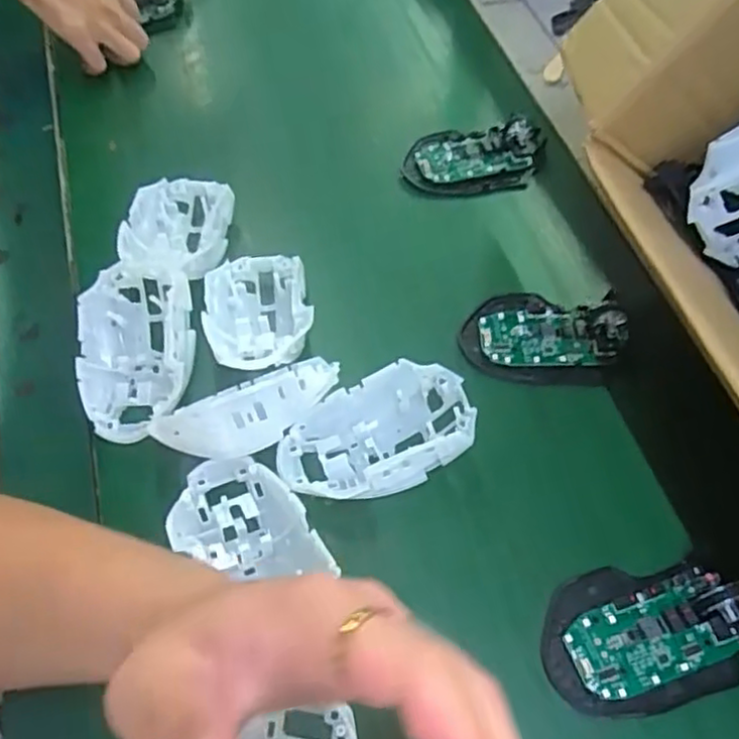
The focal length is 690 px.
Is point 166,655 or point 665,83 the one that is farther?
point 665,83

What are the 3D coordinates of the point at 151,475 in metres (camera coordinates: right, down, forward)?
(-0.146, 0.073, 0.458)

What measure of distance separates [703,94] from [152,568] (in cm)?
36.8

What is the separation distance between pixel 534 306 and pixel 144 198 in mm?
290

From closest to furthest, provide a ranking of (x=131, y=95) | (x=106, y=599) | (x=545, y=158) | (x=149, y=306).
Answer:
1. (x=106, y=599)
2. (x=149, y=306)
3. (x=545, y=158)
4. (x=131, y=95)

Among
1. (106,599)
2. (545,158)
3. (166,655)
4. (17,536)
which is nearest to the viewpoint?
(166,655)

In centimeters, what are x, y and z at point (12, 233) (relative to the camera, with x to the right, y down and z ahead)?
(-26.3, -9.7, 52.1)

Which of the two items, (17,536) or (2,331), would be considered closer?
(17,536)

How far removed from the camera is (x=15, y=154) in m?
0.56

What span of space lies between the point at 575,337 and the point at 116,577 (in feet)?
1.07

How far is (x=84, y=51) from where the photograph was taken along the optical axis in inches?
24.29

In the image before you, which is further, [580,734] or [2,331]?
[2,331]

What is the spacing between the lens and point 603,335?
45.5 centimetres

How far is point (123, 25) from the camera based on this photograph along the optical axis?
622mm

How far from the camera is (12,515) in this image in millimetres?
311

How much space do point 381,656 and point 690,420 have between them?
370 mm

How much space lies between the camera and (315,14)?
742 mm

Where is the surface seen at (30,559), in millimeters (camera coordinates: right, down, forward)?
(-138, 79, 276)

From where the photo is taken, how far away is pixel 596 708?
33.2 centimetres

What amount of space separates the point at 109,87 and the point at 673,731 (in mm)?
663

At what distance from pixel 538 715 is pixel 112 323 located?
13.53 inches

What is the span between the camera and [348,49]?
2.131 feet

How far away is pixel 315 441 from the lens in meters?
0.41
